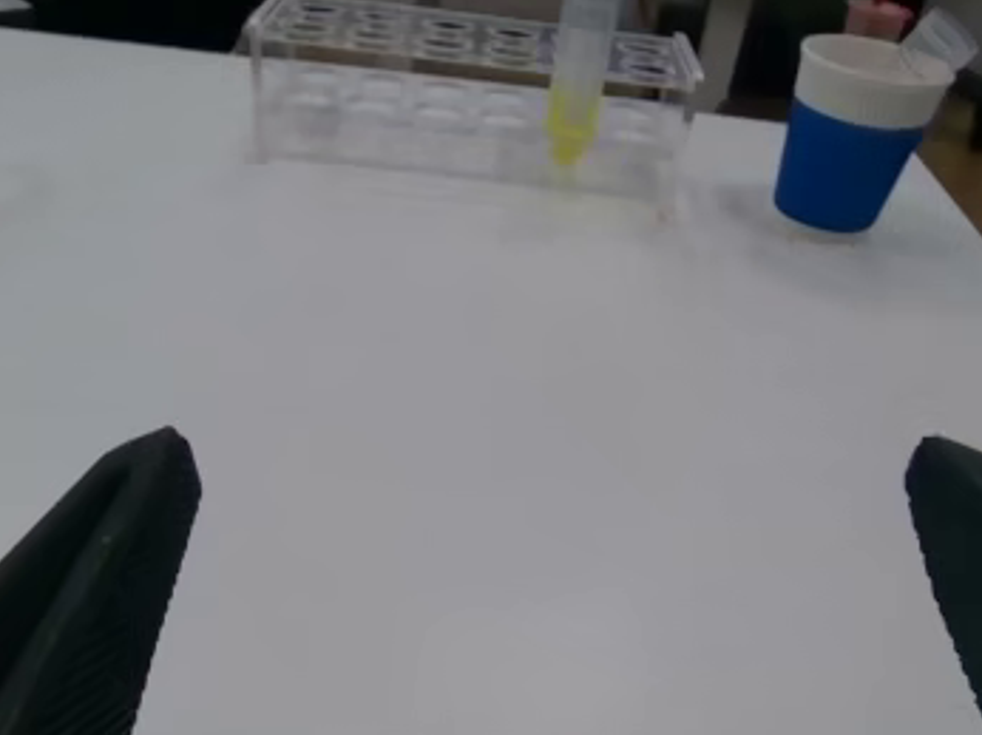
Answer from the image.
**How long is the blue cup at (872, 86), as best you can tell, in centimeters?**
About 10.2 centimeters.

